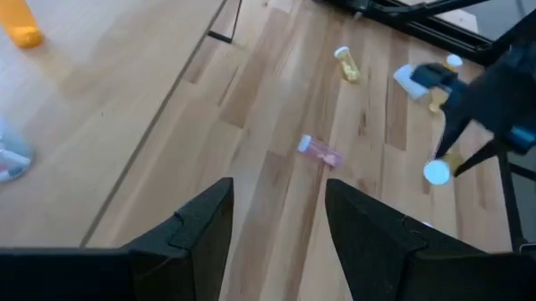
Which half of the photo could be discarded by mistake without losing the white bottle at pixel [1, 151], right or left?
right
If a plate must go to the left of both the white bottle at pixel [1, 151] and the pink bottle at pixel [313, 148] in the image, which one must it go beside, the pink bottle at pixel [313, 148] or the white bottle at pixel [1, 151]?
the white bottle
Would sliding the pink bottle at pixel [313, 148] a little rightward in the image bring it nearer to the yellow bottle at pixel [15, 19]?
no
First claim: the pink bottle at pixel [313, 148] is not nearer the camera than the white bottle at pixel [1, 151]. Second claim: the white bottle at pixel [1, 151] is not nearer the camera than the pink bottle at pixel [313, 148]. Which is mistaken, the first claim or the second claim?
the second claim
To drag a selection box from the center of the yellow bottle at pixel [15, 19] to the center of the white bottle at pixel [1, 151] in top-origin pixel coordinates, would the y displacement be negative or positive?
positive
